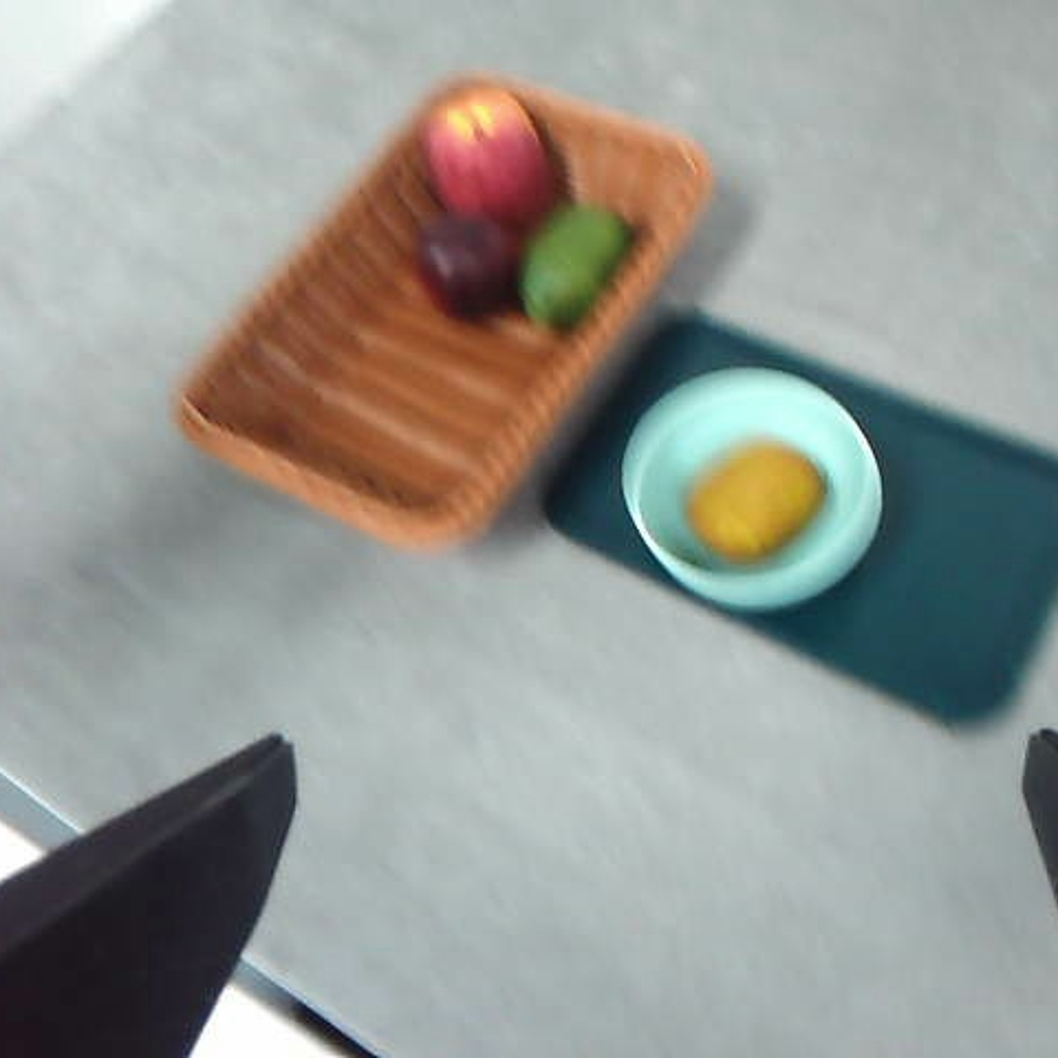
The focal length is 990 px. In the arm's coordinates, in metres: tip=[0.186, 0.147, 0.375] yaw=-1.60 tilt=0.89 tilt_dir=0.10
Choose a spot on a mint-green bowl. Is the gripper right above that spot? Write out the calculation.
Mint-green bowl: at (717, 413)
Where the gripper would land: (782, 991)
Offset right in the picture ≈ -0.017 m
Offset up in the picture ≈ 0.265 m
Picture right, in the arm's axes = (cos(yaw), sin(yaw)) = (cos(-1.60), sin(-1.60)) = (-0.029, -1.000)
Picture up, in the arm's axes = (-sin(yaw), cos(yaw)) = (1.000, -0.029)
Move = offset right × picture right + offset up × picture up = -0.017 × (-0.029, -1.000) + 0.265 × (1.000, -0.029) = (0.265, 0.009) m
Target = tip + move = (0.186, 0.147) + (0.265, 0.009) = (0.451, 0.156) m
Length of the move = √(0.265² + 0.009²) = 0.265 m
Lined up (within 0.02 m)? 0.265 ≥ 0.02, so no
